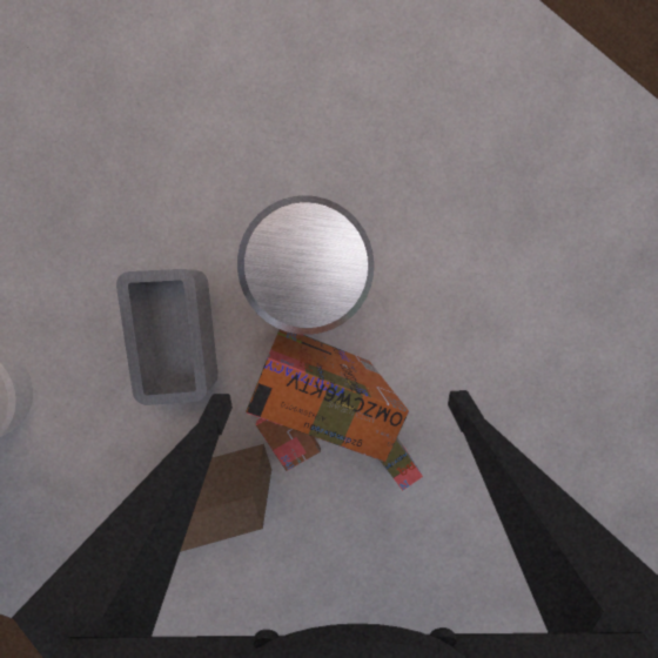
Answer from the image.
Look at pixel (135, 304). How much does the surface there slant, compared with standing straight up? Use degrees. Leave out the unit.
2
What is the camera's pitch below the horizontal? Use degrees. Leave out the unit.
80
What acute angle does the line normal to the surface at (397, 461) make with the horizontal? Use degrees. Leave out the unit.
90
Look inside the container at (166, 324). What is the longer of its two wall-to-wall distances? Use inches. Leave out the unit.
3.2
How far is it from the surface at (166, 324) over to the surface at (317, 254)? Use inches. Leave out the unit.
6.7
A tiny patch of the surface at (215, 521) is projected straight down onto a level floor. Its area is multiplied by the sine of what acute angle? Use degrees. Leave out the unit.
90
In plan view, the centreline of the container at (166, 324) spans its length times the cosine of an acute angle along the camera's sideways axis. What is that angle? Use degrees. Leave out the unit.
87
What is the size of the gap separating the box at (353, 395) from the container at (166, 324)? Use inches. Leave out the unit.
1.6
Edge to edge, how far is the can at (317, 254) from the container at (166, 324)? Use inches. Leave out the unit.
1.8
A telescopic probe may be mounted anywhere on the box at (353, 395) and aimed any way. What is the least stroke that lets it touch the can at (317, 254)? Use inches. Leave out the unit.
0.7
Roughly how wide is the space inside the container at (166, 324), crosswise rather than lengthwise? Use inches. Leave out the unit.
1.5
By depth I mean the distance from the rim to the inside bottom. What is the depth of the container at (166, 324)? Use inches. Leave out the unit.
1.1
